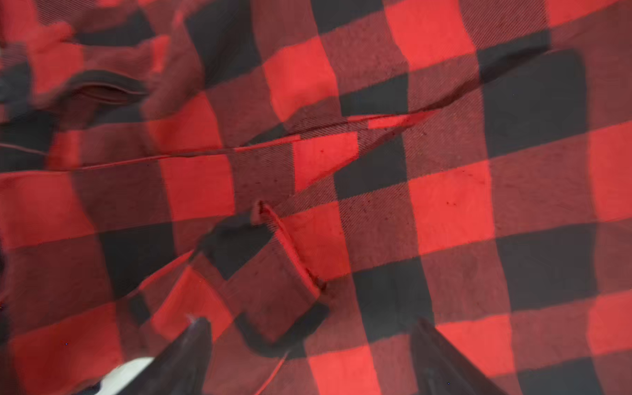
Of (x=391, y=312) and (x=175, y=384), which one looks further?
(x=391, y=312)

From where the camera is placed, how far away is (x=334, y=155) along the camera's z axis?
0.432 feet

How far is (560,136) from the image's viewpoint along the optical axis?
11.0cm

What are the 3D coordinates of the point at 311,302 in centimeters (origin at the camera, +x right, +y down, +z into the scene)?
(-0.3, 5.1, 12.2)

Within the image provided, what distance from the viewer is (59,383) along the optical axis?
0.371 feet

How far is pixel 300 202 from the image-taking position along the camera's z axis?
5.20 inches

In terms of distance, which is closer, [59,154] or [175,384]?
[175,384]

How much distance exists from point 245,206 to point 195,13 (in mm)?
90

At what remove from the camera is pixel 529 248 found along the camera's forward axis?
4.68 inches

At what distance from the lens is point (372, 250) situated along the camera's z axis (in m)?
0.13

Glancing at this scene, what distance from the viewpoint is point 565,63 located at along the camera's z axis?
0.11 metres

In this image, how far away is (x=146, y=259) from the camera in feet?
0.44

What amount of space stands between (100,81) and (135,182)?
0.05m

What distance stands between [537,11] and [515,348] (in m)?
0.16

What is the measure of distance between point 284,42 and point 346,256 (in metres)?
0.12

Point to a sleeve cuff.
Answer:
(272, 278)

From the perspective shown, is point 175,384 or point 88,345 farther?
point 88,345

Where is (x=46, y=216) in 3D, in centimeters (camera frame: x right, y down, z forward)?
(-13.4, 0.9, 11.1)
